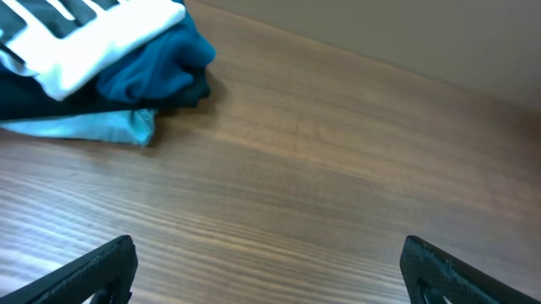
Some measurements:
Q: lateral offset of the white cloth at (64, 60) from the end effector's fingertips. Should be 19.9 centimetres to the left.
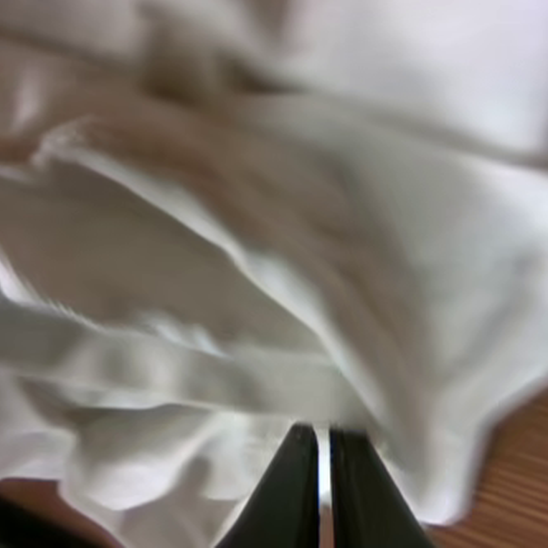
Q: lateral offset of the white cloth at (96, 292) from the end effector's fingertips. Should be 5.5 centimetres to the left.
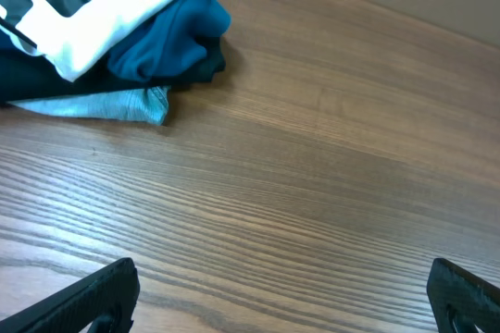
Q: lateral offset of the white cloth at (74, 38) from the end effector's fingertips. Should be 19.7 centimetres to the left.
